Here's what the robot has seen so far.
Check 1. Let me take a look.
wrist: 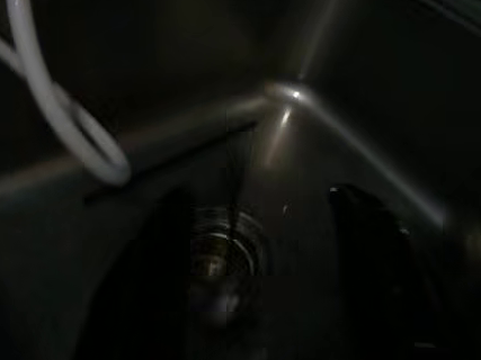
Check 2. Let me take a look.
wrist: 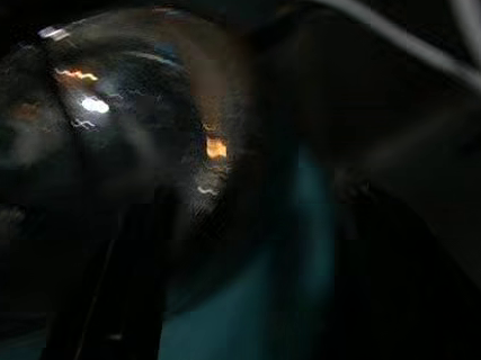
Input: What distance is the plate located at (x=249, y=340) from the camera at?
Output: 16.2 cm
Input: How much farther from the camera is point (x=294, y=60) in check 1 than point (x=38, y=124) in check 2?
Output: 32.1 cm
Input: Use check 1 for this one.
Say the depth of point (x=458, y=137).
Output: 44.6 cm
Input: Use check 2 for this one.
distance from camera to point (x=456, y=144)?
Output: 43.8 cm
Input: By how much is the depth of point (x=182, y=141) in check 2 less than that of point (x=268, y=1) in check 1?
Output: 26.0 cm
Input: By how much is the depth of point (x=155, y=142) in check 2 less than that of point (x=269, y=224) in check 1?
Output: 26.0 cm
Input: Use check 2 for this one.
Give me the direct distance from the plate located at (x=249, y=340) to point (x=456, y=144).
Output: 35.4 cm
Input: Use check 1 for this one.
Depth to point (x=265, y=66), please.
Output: 50.5 cm
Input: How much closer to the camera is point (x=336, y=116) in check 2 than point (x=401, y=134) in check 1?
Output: 12.5 cm
